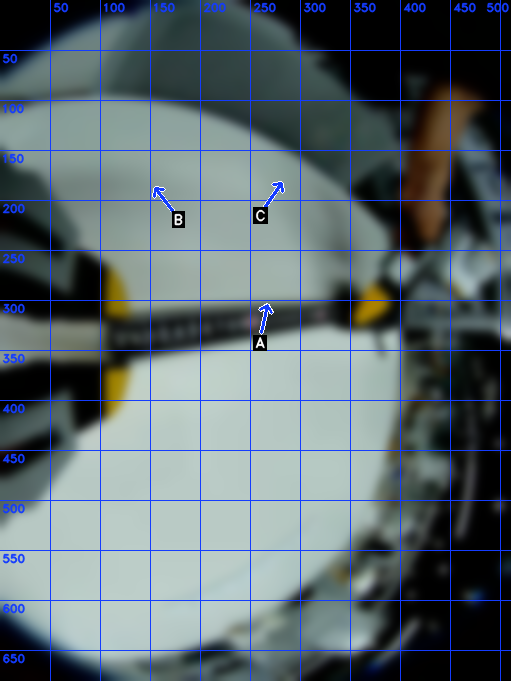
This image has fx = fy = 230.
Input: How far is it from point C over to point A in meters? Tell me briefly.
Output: roughly 0.152 m
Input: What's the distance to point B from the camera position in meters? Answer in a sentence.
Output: I'd say 0.127 m.
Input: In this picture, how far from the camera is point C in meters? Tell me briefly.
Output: Estimated at 0.204 m.
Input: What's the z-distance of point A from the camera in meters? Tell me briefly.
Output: Somewhere near 0.187 m.
